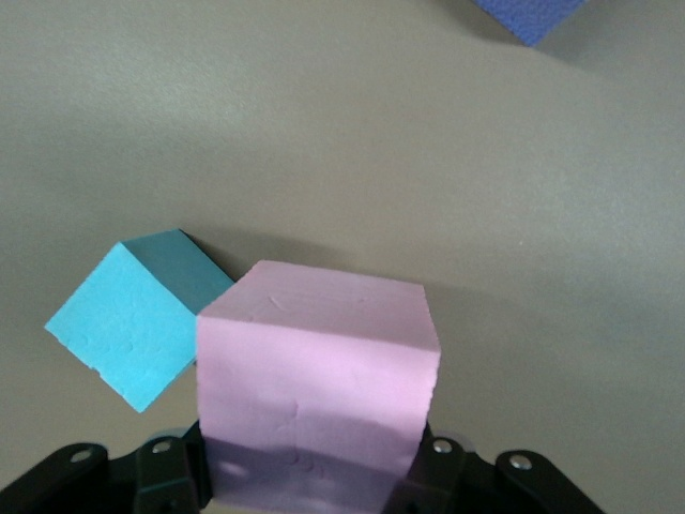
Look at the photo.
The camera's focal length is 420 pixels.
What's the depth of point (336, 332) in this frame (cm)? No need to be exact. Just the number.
11
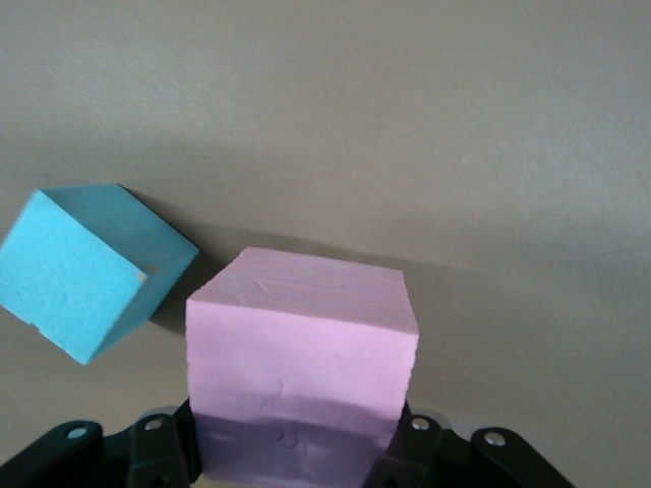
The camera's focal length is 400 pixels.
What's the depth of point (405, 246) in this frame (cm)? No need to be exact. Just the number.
22
